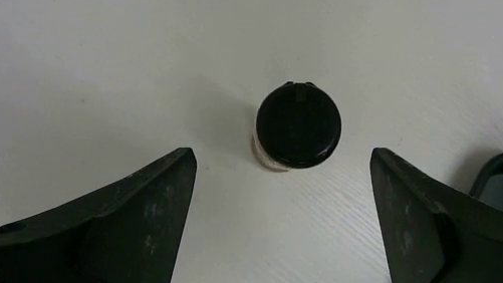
The approach-axis offset between the TCP and the black cap is 3.1 cm.
Measured left/right from the fingertips, the black cap sits 0.7 cm to the right.
